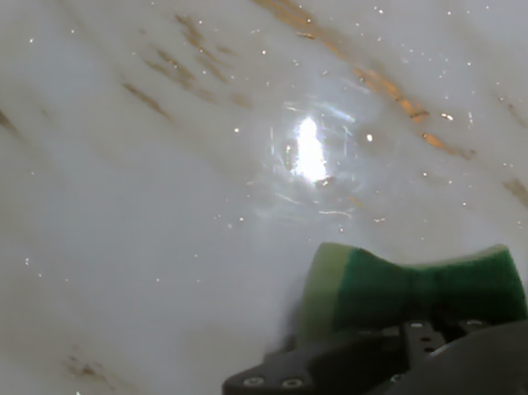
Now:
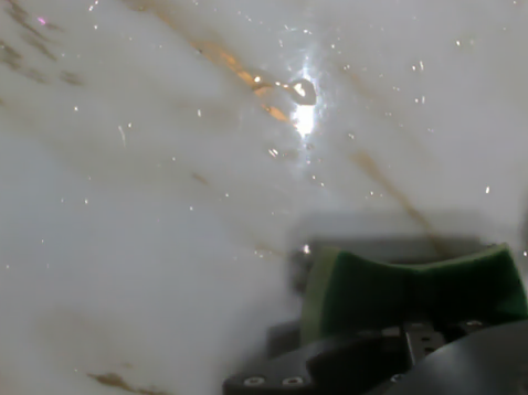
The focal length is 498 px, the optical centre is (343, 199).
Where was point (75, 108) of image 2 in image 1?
[238, 128]
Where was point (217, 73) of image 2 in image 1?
[376, 99]
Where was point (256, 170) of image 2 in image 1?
[410, 195]
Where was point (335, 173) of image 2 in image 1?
[489, 202]
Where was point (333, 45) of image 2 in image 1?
[490, 76]
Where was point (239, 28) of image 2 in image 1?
[400, 57]
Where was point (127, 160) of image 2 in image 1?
[286, 180]
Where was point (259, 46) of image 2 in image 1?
[418, 75]
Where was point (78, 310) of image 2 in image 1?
[227, 329]
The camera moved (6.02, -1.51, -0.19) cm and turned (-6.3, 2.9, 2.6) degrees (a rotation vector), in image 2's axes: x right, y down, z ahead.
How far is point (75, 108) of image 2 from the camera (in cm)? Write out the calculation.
In image 1: (238, 128)
Lens distortion: small
Corrected for the turn = (238, 128) rotated by (6.3, -2.9, -2.6) degrees = (204, 75)
Shift in x = 204 - 75 = 129 px
Pixels from centre = 204 - 343 = -139 px
Depth = (focal length * move right - pixels from centre * move ahead) / shift = (498 * 6.02 - (-139) * (-0.19)) / 129 = (2997.96 - 26.41) / 129 = 2971.55 / 129 = 23.0 cm
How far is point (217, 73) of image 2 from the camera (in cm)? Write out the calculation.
In image 1: (376, 99)
Lens distortion: small
Corrected for the turn = (376, 99) rotated by (6.3, -2.9, -2.6) degrees = (345, 40)
Shift in x = 345 - 217 = 128 px
Pixels from centre = 345 - 343 = 2 px
Depth = (focal length * move right - pixels from centre * move ahead) / shift = (498 * 6.02 - 2 * (-0.19)) / 128 = (2997.96 - (-0.38)) / 128 = 2998.34 / 128 = 23.4 cm
